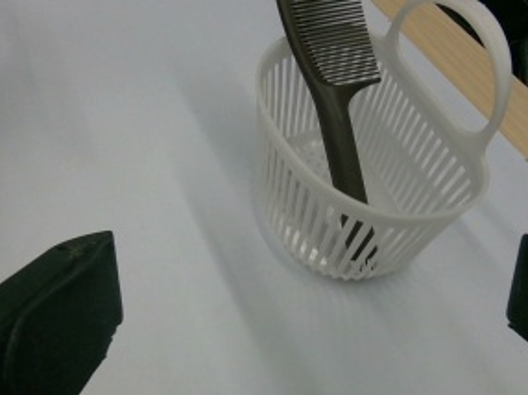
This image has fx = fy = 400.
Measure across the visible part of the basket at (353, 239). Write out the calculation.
Physical size ≈ 13.9 cm
Edge pixels: (381, 37), (391, 269)
Size in the image = √((391 − 381)² + (269 − 37)²) = 232 px
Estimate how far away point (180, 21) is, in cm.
38.3
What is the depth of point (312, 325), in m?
0.241
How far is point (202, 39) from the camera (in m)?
0.372
